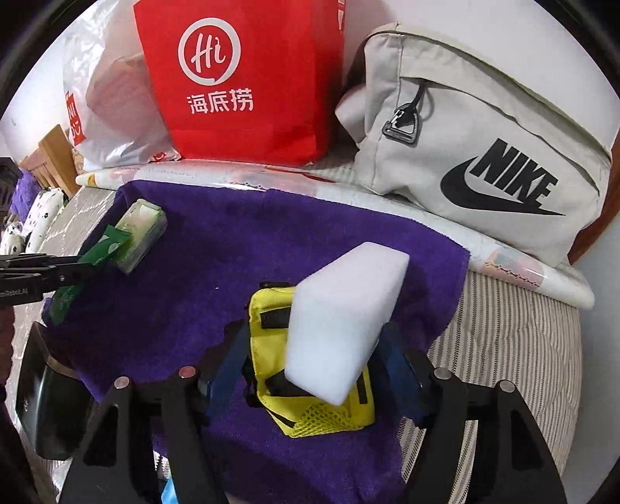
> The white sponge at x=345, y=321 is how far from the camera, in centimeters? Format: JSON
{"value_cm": 8.9}
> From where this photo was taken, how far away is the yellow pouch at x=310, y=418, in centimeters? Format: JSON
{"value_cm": 11.6}
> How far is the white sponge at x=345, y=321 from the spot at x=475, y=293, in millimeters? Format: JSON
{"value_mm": 171}
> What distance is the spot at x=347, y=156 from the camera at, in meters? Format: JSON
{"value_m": 0.282}
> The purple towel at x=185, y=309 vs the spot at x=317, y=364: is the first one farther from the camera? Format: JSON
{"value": true}
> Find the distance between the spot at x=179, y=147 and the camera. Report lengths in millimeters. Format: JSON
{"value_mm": 283}
